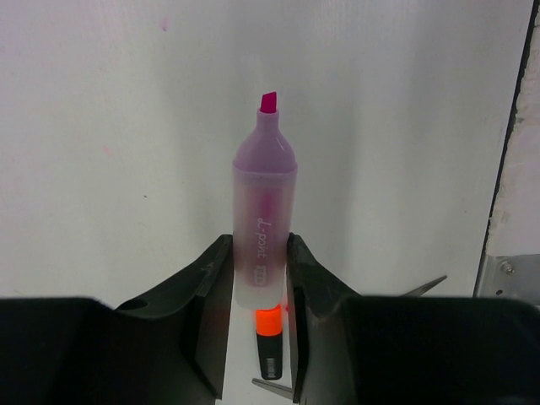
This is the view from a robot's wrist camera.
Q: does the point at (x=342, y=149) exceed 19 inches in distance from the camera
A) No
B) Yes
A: A
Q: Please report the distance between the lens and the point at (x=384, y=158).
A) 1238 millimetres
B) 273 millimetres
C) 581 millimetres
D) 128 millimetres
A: B
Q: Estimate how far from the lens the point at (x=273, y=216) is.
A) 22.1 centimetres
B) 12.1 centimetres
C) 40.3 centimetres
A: B
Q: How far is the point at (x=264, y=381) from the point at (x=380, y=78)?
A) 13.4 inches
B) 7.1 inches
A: A
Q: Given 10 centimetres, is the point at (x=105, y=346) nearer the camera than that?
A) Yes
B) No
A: A
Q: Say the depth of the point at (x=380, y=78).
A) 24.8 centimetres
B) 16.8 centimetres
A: A
